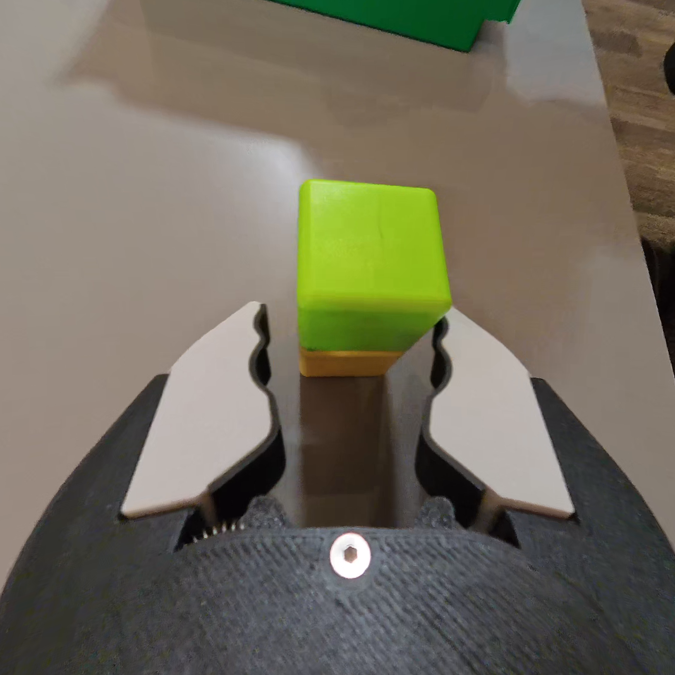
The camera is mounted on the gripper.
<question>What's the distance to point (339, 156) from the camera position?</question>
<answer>20.9 cm</answer>
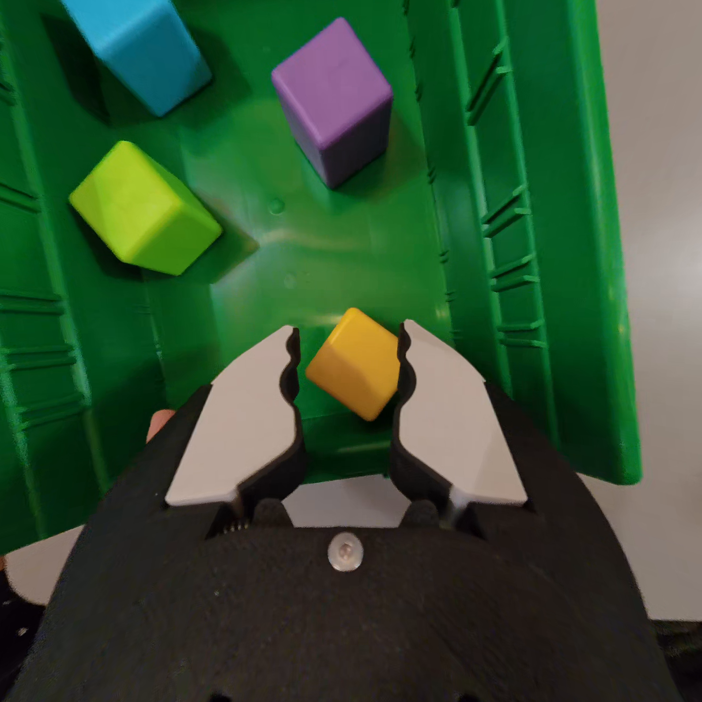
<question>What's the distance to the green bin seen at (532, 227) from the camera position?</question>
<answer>10.0 cm</answer>
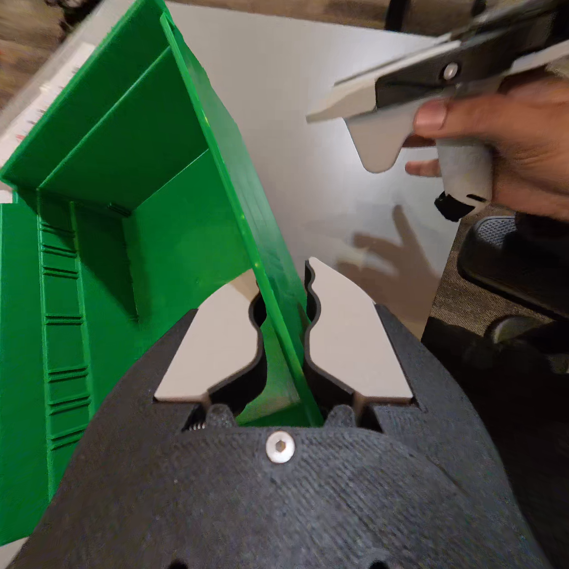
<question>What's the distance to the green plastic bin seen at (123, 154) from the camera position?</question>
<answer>23.5 cm</answer>
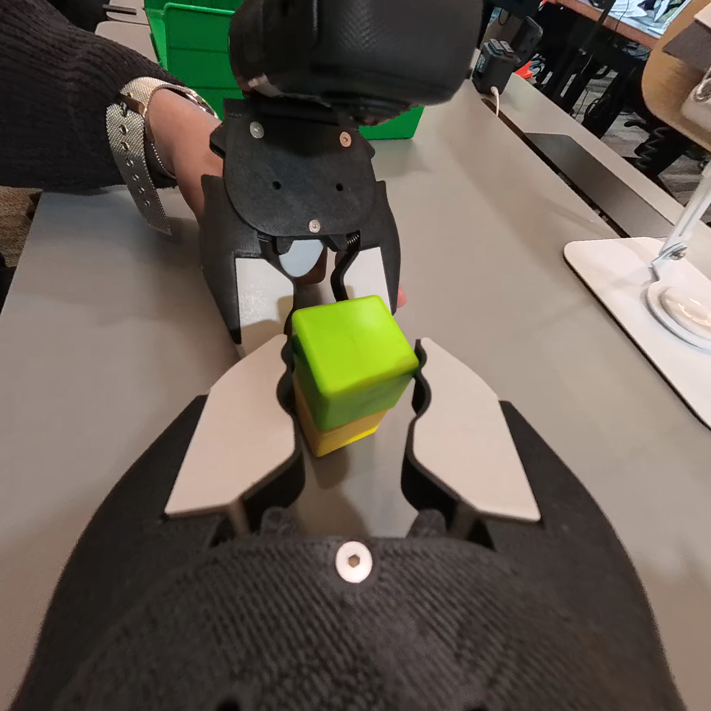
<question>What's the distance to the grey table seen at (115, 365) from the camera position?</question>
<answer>18.2 cm</answer>
